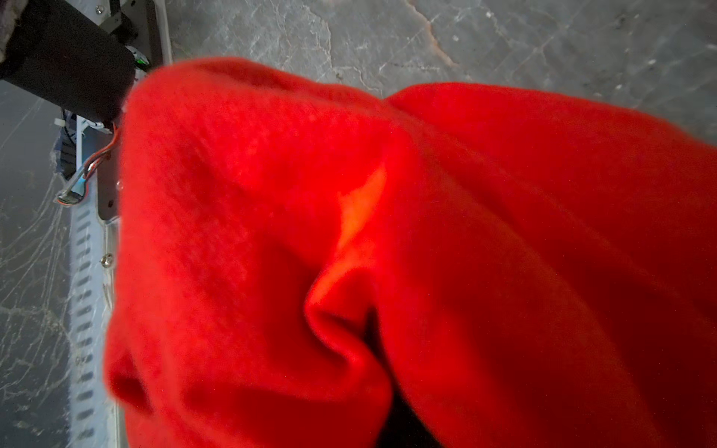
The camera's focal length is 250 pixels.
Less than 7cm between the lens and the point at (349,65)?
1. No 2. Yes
1
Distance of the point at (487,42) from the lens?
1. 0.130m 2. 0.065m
1
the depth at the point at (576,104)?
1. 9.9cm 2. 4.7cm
1
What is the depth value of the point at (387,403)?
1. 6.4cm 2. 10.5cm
1
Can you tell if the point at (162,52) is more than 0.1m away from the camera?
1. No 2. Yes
2
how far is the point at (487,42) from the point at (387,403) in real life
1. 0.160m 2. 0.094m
1
